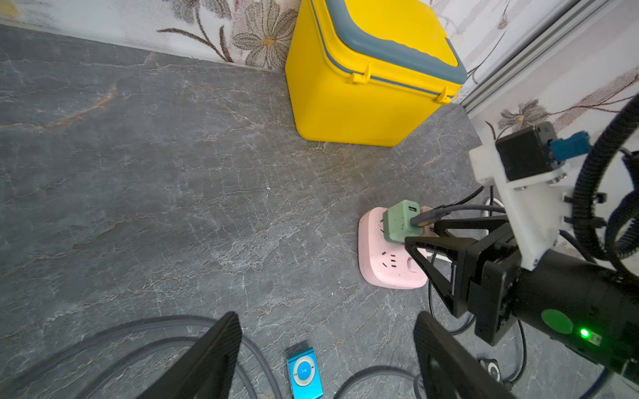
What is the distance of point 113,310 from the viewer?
0.613 ft

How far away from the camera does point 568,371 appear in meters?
0.405

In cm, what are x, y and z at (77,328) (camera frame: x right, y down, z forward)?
(-19.4, 9.6, 17.4)

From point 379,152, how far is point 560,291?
0.302 meters

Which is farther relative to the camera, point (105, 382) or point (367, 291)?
point (367, 291)

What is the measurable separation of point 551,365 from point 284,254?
51.1 cm

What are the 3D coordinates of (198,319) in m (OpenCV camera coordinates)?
(-0.117, 0.106, 0.206)

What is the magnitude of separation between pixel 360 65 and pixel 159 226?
0.257m

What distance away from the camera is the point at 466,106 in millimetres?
690

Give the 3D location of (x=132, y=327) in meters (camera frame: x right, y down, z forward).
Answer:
(-0.160, 0.101, 0.185)

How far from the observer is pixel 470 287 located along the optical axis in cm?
17.6

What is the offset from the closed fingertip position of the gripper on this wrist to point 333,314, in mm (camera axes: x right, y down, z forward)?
(10, 79, 168)

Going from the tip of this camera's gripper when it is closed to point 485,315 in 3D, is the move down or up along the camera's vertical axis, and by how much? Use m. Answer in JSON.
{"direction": "down", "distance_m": 0.032}

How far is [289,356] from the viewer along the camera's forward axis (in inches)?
8.97

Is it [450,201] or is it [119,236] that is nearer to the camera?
[119,236]

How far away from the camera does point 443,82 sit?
0.292 m

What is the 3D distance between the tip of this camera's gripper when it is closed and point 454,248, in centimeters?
15.2

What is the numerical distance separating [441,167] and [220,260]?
45.1 centimetres

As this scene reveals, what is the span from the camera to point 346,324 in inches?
10.43

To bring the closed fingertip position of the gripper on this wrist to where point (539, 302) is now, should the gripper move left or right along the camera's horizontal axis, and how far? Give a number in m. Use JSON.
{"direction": "right", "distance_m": 0.144}

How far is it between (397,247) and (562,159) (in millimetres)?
185

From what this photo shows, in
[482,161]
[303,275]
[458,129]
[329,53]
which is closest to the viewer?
[482,161]

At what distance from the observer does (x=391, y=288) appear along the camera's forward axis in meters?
0.310

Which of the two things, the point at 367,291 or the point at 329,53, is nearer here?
the point at 329,53

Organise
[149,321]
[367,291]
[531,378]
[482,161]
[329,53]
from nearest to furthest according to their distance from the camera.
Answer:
[482,161] < [149,321] < [329,53] < [367,291] < [531,378]

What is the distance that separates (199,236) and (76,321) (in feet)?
0.333

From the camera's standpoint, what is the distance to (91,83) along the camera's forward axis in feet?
0.808
